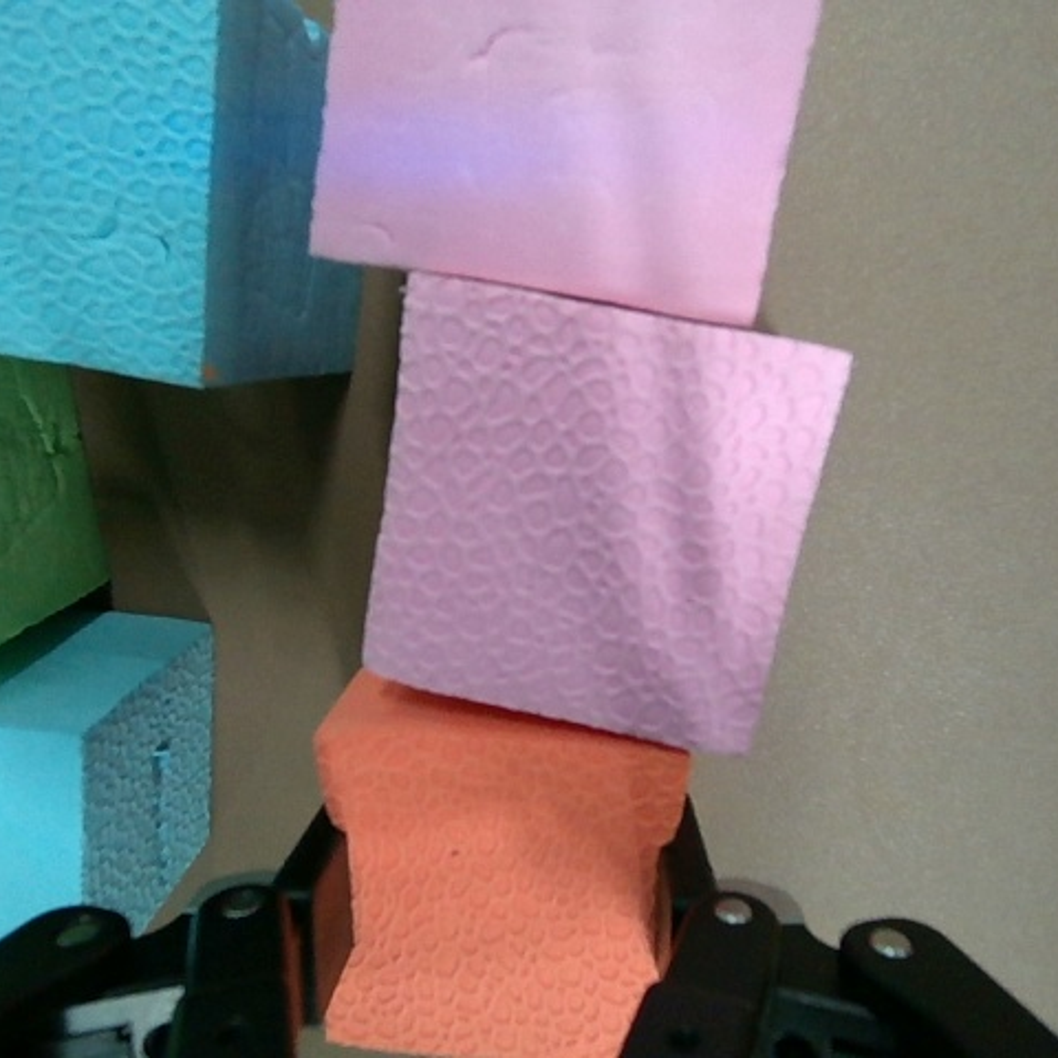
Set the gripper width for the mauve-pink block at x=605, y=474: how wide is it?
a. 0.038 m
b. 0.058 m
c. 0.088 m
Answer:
b
